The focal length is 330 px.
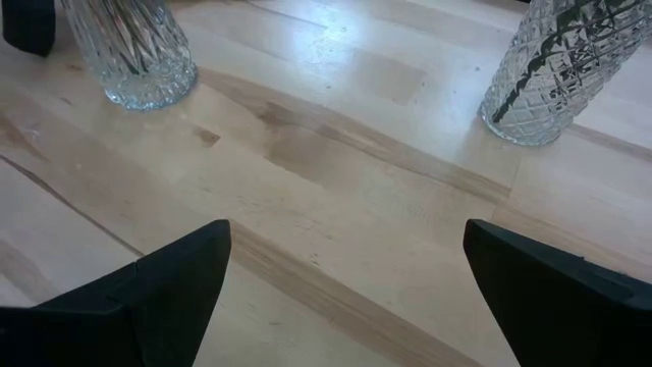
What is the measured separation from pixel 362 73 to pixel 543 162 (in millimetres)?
139

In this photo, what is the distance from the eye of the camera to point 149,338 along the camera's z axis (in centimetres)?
6.5

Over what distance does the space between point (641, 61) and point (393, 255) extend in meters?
0.26

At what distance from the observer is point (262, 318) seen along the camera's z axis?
6.25 inches

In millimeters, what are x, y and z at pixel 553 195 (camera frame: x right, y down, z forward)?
(136, 9, 193)

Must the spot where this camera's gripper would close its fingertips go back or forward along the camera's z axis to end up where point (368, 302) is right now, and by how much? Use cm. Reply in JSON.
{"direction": "forward", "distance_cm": 5.3}

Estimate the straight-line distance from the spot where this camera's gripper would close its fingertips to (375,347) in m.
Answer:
0.07

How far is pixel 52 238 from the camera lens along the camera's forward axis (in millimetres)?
184

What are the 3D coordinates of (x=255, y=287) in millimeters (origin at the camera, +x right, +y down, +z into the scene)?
(-35, 55, 167)

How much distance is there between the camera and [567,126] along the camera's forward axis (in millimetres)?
223

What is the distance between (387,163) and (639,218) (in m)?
0.14

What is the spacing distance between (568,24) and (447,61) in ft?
0.35

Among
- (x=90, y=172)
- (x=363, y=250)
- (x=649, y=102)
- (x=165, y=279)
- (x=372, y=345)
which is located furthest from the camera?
(x=649, y=102)

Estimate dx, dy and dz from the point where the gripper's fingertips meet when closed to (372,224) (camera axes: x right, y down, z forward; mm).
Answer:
(16, 7, 76)

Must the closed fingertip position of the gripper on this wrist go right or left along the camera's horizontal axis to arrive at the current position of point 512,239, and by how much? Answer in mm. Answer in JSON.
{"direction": "right", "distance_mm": 40}

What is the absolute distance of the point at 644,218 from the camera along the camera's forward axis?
184 mm

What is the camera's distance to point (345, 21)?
29.5 cm

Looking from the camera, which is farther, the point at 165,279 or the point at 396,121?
the point at 396,121

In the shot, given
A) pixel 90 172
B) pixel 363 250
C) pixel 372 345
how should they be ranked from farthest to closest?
pixel 90 172 > pixel 363 250 > pixel 372 345

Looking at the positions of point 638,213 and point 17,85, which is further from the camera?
point 17,85

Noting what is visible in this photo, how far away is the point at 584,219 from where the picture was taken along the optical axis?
184 millimetres

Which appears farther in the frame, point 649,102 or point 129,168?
point 649,102

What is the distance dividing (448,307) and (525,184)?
93 millimetres

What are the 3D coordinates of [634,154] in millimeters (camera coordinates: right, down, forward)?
(198, -16, 209)

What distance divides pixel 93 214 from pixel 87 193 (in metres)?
0.02

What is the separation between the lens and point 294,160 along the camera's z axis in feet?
0.69

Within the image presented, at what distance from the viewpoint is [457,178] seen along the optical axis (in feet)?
0.66
